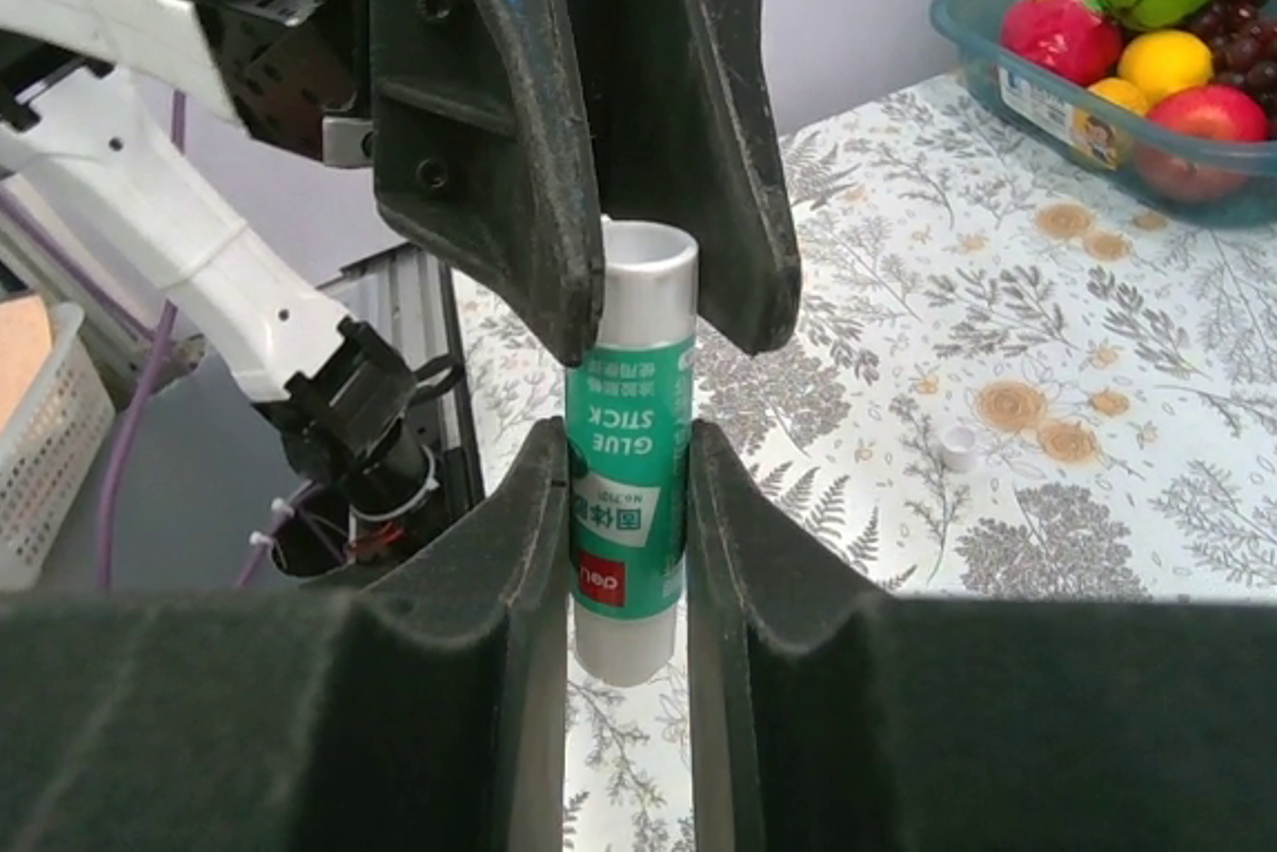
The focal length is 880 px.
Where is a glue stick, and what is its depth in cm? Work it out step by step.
Location: (632, 385)
Edge pixels: (570, 451), (686, 455)
Size in pixels = sqrt((686 - 570)^2 + (455 - 451)^2) = 116 px
True size: about 1.7 cm
Depth = focal length * true size / size in pixels = 880 * 1.7 / 116 = 12.9 cm
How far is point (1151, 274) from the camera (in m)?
0.58
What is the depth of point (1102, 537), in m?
0.46
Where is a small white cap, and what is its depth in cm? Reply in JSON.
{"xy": [624, 652], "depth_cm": 14.1}
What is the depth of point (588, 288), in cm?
10.8
